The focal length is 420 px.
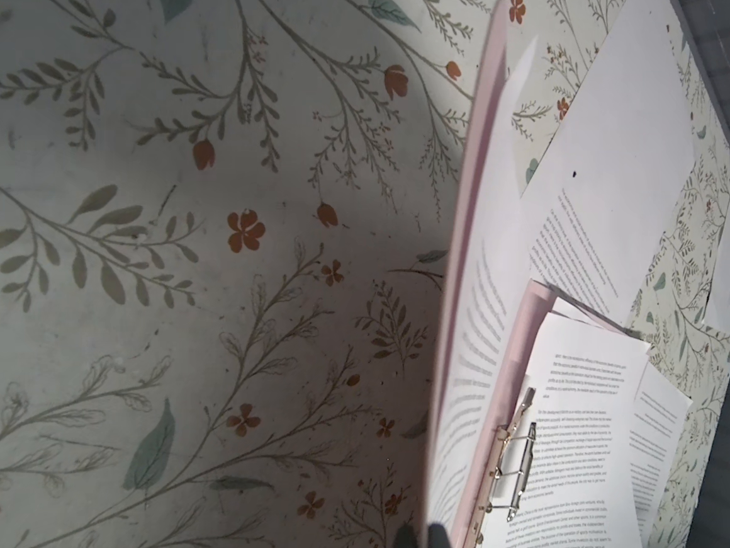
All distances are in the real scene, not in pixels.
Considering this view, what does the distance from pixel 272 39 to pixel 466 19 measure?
4.67 inches

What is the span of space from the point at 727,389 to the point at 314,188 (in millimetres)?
792

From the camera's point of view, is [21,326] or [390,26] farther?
[390,26]

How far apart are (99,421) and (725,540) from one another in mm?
920

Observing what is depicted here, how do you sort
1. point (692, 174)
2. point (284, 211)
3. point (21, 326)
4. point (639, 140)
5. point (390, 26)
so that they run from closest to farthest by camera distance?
point (21, 326)
point (284, 211)
point (390, 26)
point (639, 140)
point (692, 174)

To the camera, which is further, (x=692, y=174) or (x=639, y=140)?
(x=692, y=174)

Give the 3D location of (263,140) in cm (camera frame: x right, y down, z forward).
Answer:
(-4.1, -5.2, 19.1)

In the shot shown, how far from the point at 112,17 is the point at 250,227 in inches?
3.06

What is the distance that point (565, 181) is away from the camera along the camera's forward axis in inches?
12.37

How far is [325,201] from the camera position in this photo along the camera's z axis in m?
0.209

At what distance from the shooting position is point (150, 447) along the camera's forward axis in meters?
0.178

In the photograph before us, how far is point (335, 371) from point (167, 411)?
0.250ft

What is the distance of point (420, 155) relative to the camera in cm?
23.7

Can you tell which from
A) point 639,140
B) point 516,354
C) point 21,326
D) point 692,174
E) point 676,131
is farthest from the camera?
point 692,174

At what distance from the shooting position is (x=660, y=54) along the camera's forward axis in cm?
37.2

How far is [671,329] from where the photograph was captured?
46.9cm

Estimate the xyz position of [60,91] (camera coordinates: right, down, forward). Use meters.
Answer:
(-0.097, -0.054, 0.156)

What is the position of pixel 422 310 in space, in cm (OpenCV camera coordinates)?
(3.5, 2.1, 24.7)

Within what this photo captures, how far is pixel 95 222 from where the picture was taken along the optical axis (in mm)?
164

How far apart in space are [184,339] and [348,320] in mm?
76

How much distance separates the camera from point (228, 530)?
19.8 cm

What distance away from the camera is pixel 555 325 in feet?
1.043

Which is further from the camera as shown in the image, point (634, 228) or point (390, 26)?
point (634, 228)
